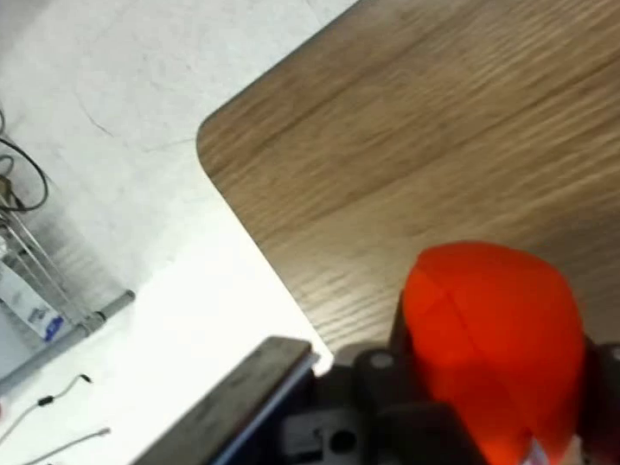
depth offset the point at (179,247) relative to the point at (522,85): 96.3 centimeters
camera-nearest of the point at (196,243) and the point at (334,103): the point at (334,103)
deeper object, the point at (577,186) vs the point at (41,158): the point at (41,158)
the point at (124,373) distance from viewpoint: 134.8 centimeters
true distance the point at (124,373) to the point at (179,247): 35.3 centimeters
